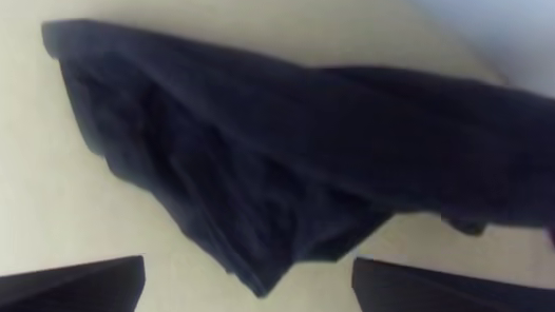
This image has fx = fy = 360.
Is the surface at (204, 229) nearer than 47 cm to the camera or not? yes
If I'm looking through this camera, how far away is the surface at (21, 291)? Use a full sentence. The depth of the surface at (21, 291) is 4.9 cm.
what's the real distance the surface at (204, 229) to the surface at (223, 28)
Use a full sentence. Taking depth into account, the surface at (204, 229) and the surface at (223, 28) are 14.0 cm apart.
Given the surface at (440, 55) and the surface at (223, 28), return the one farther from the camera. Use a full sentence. Seen from the camera, of the surface at (440, 55) and the surface at (223, 28) the further one is the surface at (440, 55).
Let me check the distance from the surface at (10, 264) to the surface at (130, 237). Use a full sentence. A straight line from the surface at (10, 264) to the surface at (130, 237) would be 7.0 cm long.
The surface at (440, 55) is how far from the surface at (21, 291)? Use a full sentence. In the real scene, the surface at (21, 291) and the surface at (440, 55) are separated by 47.8 cm, point to point.
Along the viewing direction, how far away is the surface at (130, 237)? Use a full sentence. The distance between the lens and the surface at (130, 237) is 18.3 cm.
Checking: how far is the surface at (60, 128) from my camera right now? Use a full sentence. The camera sees the surface at (60, 128) at a depth of 17.4 cm.
